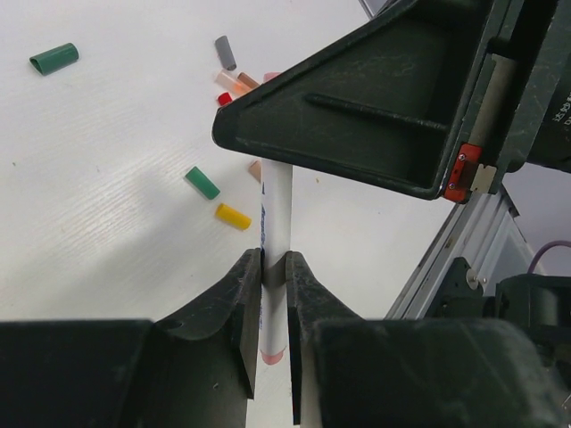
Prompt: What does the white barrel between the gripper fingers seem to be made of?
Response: Smooth plastic

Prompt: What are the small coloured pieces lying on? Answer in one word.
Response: Table

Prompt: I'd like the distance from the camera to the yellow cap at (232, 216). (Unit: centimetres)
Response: 30.8

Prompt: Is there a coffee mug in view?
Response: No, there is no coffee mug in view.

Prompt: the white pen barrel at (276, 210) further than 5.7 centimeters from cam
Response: Yes.

